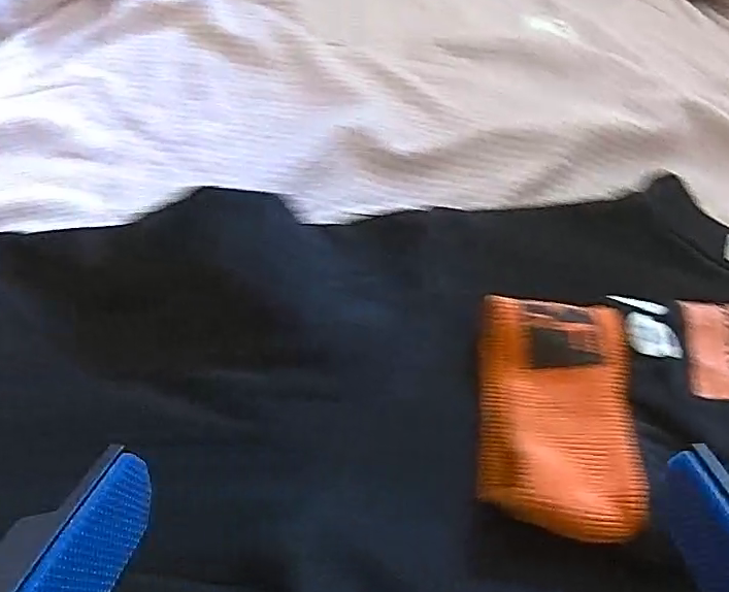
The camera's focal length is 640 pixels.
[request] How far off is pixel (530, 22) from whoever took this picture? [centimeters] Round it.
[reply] 36cm
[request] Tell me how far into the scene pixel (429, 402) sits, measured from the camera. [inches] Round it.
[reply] 8in
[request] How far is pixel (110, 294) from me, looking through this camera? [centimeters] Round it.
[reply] 21cm
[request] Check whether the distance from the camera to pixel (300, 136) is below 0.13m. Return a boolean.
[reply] false
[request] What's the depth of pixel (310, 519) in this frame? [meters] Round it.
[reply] 0.17m
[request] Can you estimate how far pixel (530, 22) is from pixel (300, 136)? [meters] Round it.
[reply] 0.18m
